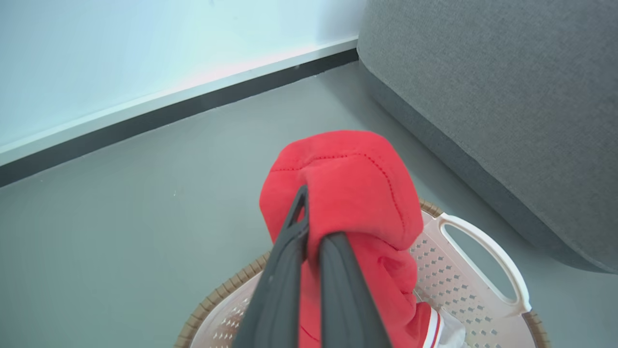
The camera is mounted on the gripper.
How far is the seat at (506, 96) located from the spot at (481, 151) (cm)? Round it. 8
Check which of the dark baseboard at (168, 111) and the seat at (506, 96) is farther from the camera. dark baseboard
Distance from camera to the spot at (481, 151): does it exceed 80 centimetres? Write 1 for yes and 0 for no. 0
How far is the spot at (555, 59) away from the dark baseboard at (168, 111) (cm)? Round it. 55
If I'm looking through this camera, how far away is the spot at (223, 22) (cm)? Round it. 38
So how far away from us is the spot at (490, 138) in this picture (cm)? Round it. 31
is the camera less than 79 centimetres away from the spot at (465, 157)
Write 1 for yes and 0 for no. 1
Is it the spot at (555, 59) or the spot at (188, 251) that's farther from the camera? spot at (188, 251)
